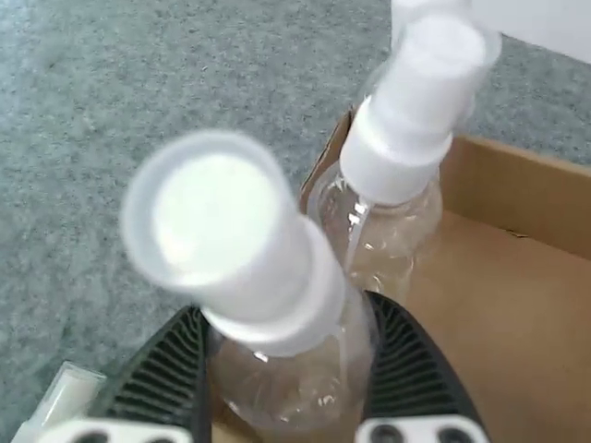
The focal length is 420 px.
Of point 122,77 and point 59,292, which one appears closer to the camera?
point 59,292

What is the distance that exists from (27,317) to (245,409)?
0.468 feet

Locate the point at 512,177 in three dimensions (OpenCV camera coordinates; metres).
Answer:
(0.091, -0.020, 0.183)

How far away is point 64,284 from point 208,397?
146mm

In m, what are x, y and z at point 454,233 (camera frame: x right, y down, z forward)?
(0.076, 0.005, 0.210)

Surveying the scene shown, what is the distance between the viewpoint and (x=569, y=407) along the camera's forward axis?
0.551 feet

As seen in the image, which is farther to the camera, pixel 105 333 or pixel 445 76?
pixel 105 333

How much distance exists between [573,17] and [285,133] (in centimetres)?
20.0

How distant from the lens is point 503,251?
204 millimetres

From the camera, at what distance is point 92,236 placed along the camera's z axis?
8.49 inches

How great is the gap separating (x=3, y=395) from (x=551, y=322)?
0.240 meters

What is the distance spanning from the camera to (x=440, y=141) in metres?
0.092

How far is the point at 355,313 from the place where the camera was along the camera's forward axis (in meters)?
0.105

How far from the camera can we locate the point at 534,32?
28.5 cm

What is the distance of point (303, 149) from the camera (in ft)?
0.813

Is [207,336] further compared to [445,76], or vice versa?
[207,336]

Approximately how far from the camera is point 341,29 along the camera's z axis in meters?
0.306

